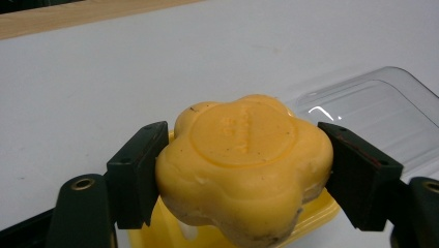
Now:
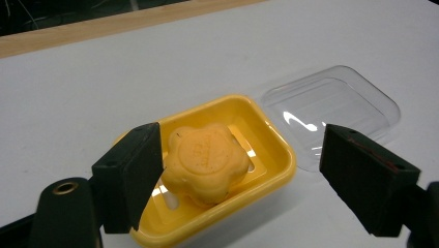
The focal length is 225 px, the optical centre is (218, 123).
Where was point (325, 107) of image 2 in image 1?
[369, 117]
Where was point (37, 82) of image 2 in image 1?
[39, 70]
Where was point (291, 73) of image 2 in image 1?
[329, 73]
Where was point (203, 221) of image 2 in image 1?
out of view
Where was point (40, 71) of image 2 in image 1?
[43, 57]
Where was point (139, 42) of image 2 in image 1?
[154, 27]
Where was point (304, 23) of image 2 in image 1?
[345, 10]
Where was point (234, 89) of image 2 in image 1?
[262, 89]
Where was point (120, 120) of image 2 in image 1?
[130, 121]
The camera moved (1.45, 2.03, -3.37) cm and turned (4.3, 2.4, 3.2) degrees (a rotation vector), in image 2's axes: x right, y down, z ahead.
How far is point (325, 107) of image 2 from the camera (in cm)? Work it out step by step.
In image 1: (369, 117)
Lens distortion: small
Corrected for the turn = (369, 117) rotated by (-4.3, -2.4, -3.2) degrees = (356, 126)
Parallax in x = 356 - 325 = 31 px
Pixels from centre = 356 - 218 = 138 px
Depth = (focal length * move right - pixels from centre * move ahead) / parallax = (225 * 1.45 - 138 * (-3.37)) / 31 = (326.25 - (-465.06)) / 31 = 791.31 / 31 = 25.5 cm
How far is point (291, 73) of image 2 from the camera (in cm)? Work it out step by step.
In image 1: (329, 73)
Lens distortion: small
Corrected for the turn = (329, 73) rotated by (-4.3, -2.4, -3.2) degrees = (314, 86)
Parallax in x = 314 - 291 = 23 px
Pixels from centre = 314 - 218 = 96 px
Depth = (focal length * move right - pixels from centre * move ahead) / parallax = (225 * 1.45 - 96 * (-3.37)) / 23 = (326.25 - (-323.52)) / 23 = 649.77 / 23 = 28.3 cm
